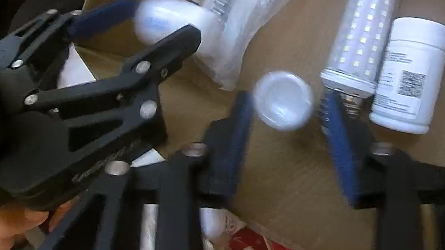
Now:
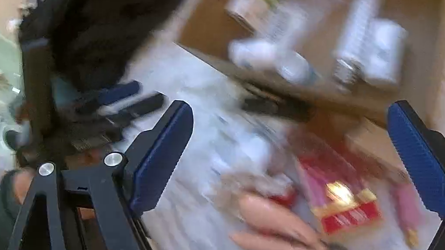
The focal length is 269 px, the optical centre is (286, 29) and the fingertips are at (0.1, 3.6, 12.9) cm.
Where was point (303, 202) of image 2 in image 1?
out of view
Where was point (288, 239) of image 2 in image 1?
out of view
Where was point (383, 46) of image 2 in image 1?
[411, 65]
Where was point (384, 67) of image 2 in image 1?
[411, 107]
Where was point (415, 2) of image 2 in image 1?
out of view
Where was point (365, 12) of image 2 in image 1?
out of view
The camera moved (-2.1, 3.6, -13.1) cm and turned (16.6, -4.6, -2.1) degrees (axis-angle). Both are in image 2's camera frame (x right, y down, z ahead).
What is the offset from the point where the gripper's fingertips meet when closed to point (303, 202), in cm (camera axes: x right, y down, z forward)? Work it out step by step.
In image 1: out of view, so can't triangulate
Estimated depth: about 20.6 cm
Right of the camera: about 1.5 cm
Down from the camera: about 15.6 cm
From the fingertips = (right, down, depth) - fingertips = (1.5, 15.6, 20.6) - (0.1, 3.6, 12.9) = (1.4, 12.0, 7.7) cm
Would the fingertips close on that exact spot? no
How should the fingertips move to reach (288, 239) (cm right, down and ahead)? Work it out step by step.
In image 1: out of view, so can't triangulate
Estimated depth: about 18.6 cm
Right of the camera: about 0.2 cm
Down from the camera: about 18.8 cm
From the fingertips = (right, down, depth) - fingertips = (0.2, 18.8, 18.6) - (0.1, 3.6, 12.9) = (0.1, 15.2, 5.7) cm
Would the fingertips close on that exact spot? no
